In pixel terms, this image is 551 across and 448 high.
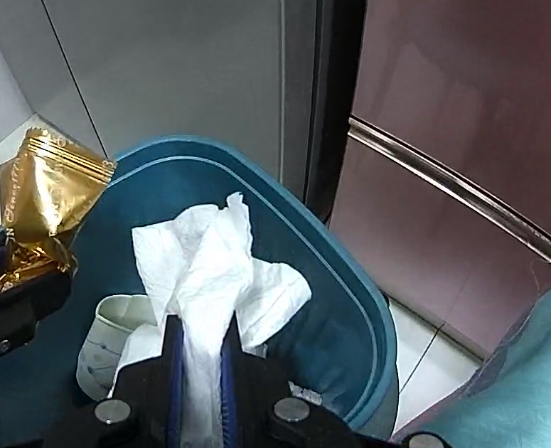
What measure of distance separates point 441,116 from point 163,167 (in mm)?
359

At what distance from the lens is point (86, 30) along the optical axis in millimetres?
649

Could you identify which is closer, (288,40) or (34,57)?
(288,40)

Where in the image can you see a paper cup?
(115, 340)

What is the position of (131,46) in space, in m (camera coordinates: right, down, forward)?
(-0.214, -0.277, 0.610)

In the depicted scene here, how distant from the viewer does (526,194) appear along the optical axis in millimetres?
471

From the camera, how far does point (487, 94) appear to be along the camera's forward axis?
0.417 m

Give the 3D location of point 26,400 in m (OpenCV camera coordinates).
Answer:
(-0.175, 0.130, 0.260)

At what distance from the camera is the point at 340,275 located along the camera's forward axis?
0.232 metres

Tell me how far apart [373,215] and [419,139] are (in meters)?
0.202

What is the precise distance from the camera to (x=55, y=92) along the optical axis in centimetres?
95.5

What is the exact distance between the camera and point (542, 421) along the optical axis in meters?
0.127

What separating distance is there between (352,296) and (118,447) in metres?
0.172

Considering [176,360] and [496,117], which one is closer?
[176,360]

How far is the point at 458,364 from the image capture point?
33.54 inches

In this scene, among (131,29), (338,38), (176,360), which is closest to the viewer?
(176,360)

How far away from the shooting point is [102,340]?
0.949 ft

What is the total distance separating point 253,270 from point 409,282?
2.274 feet

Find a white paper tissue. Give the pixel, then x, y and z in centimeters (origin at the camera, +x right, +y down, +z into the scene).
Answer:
(213, 263), at (-2.0, 1.3, 14.2)
